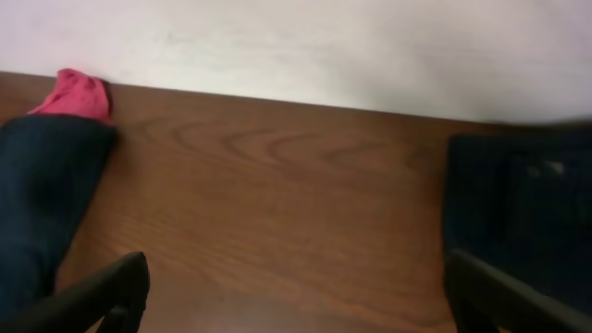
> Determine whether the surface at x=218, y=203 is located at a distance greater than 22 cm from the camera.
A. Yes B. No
A.
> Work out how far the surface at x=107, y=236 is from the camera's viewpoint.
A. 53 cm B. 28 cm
A.
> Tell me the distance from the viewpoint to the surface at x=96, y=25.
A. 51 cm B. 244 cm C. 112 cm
A.
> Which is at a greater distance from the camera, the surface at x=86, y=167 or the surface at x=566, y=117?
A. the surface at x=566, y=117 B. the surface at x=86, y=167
B.
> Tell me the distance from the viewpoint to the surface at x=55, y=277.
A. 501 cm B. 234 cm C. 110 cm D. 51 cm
D.
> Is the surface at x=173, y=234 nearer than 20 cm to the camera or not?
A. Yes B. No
B.
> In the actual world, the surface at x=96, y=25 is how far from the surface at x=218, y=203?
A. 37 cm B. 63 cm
A.
